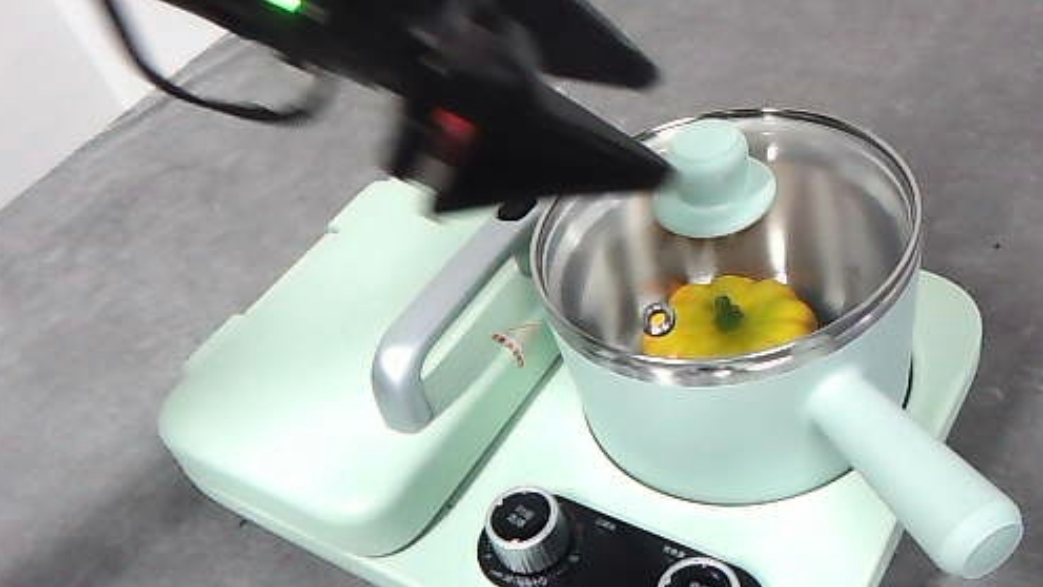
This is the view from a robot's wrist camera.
Toward which side of the image, left or right, must the lid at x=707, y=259 move to be horizontally centred?
Answer:
left
If the camera stays put, does the yellow pumpkin need to go right or left to end up horizontally centred?
Answer:
left
